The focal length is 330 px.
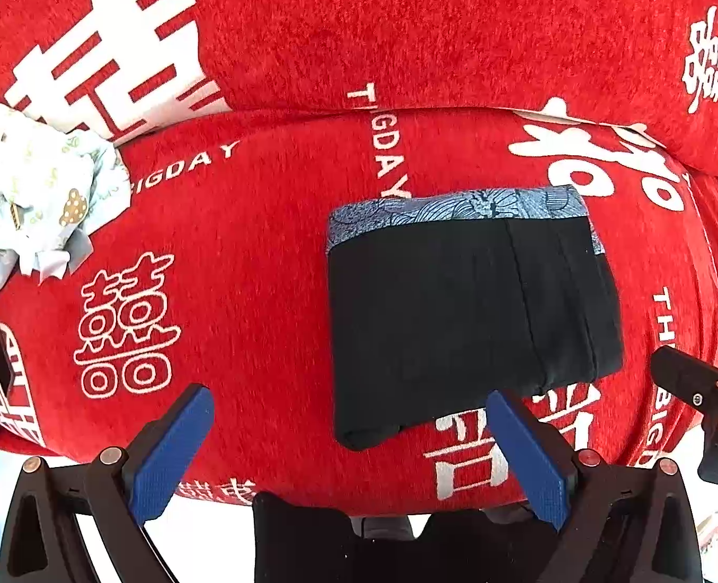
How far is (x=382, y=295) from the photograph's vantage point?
0.276 meters

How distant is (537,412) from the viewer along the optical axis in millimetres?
306

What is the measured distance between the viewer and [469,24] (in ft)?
0.822

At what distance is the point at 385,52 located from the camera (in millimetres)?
297

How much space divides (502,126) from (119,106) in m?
0.540

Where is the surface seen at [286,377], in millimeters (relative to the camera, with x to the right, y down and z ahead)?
(-78, 92, 338)

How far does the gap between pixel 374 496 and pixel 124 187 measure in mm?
532

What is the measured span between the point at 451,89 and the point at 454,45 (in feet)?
0.216

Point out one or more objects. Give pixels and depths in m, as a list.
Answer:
- red backrest [399,21]: 0.257 m
- red sofa seat [240,270]: 0.368 m

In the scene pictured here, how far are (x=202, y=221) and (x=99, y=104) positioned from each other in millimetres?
251

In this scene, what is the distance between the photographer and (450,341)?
26.1cm

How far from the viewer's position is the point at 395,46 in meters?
0.289

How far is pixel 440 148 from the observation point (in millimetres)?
385

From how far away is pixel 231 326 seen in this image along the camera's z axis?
0.353 m

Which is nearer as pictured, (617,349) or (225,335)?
(617,349)

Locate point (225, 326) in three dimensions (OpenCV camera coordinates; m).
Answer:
(-0.153, 0.040, 0.353)

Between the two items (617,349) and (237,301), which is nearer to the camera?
(617,349)
